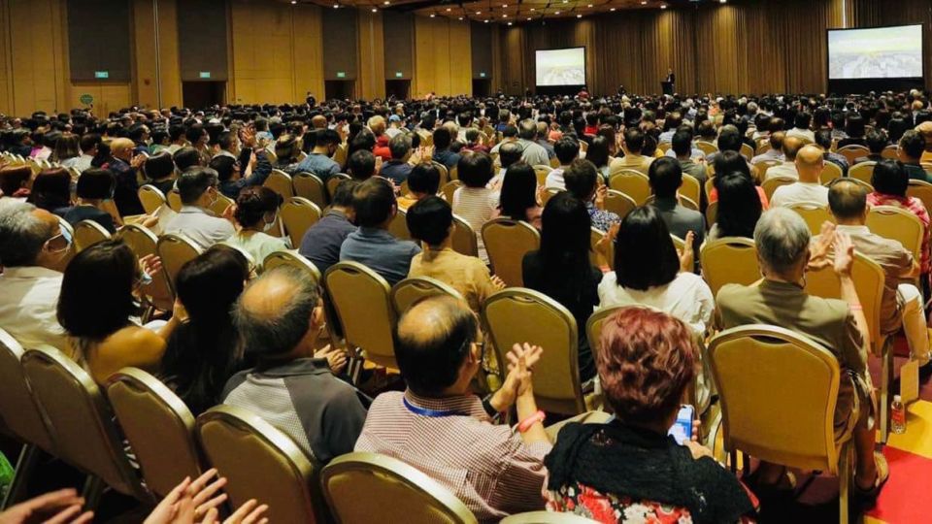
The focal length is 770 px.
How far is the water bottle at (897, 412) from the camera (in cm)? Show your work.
Edges: (898, 394), (898, 433)
Real size ≈ 19.6 cm
Apparent size = 433 − 394 = 39 px
Distance = focal length × real size / apparent size = 770 × 19.6 / 39 = 387.0 cm
